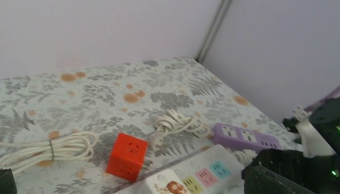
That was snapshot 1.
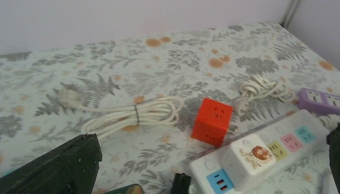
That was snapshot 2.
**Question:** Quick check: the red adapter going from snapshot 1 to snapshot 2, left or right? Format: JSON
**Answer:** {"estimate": "right"}

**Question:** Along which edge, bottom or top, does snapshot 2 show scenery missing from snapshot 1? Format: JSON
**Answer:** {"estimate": "bottom"}

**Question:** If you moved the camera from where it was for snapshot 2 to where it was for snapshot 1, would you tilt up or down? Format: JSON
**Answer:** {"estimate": "up"}

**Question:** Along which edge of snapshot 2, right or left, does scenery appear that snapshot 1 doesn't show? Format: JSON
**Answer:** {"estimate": "left"}

